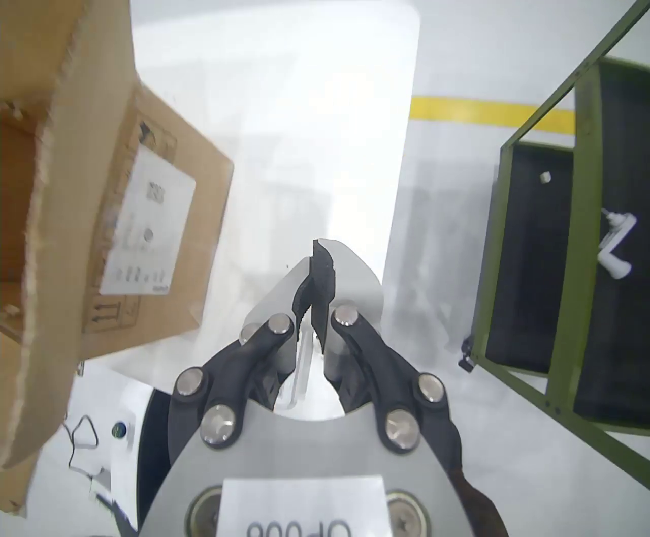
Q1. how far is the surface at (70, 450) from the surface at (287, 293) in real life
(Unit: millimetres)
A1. Roughly 1810 mm

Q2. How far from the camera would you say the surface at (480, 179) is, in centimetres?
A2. Roughly 83.2 cm

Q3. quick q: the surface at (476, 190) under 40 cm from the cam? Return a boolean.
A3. False

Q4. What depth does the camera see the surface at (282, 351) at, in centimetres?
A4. Roughly 8.4 cm

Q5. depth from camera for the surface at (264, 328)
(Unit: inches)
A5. Roughly 3.4 in

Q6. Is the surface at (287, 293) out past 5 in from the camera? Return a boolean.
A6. False

